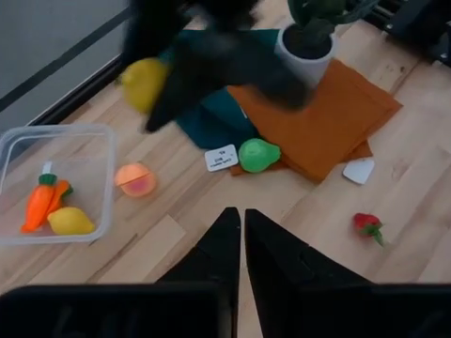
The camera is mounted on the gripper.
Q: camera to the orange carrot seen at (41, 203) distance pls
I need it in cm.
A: 43.0 centimetres
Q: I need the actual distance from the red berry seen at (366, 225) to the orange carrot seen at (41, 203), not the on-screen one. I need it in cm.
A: 45.7 centimetres
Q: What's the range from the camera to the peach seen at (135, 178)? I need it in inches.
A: 17.0 inches
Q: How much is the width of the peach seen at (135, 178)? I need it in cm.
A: 5.6 centimetres
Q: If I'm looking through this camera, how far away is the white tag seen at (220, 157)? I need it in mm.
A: 487 millimetres
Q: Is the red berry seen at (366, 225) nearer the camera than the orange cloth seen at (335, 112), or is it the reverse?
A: the red berry
